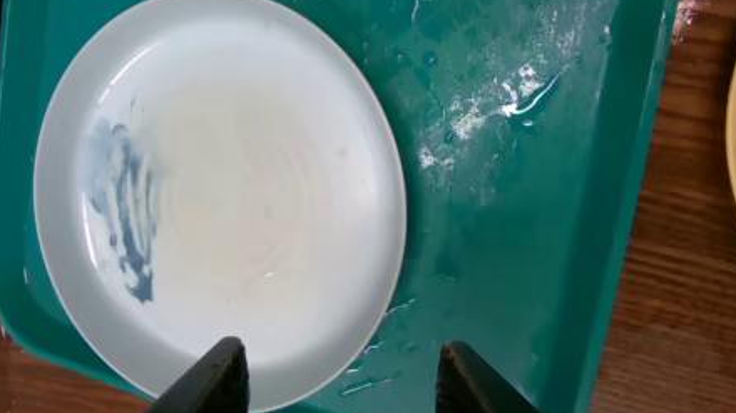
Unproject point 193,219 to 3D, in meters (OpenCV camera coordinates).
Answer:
(-0.083, 0.006, 0.256)

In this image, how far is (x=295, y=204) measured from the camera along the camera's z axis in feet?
0.789

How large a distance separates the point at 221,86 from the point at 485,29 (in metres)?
0.119

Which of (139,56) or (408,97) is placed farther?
(139,56)

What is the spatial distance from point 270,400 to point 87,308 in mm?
106

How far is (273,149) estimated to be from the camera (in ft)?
0.788

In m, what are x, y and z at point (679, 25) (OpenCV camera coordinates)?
(0.112, -0.065, 0.196)

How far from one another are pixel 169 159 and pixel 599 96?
190 millimetres

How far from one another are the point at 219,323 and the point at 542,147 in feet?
0.541

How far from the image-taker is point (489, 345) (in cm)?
22.7

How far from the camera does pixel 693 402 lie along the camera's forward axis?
0.688 ft

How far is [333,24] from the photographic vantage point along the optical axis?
0.752ft

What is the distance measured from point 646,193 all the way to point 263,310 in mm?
166

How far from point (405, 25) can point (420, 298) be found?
0.114m

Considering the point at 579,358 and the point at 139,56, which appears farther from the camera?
the point at 139,56

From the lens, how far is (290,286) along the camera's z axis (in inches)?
9.68

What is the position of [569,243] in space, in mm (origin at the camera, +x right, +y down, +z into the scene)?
(77, 14, 213)

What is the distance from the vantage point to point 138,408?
0.280 m

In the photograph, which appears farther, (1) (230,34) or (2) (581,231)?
(1) (230,34)

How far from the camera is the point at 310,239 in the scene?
240 millimetres

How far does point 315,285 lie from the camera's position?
9.54 inches
